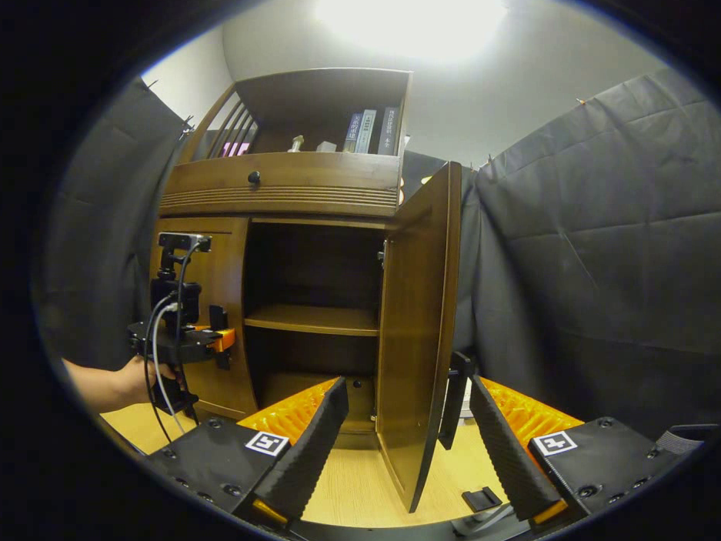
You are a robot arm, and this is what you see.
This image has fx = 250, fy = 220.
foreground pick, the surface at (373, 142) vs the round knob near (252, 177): round knob near (252, 177)
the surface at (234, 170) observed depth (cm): 44.5
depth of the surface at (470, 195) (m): 1.380
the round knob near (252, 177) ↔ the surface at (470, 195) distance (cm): 134.8
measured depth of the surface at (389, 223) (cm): 44.1
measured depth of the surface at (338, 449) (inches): 17.3
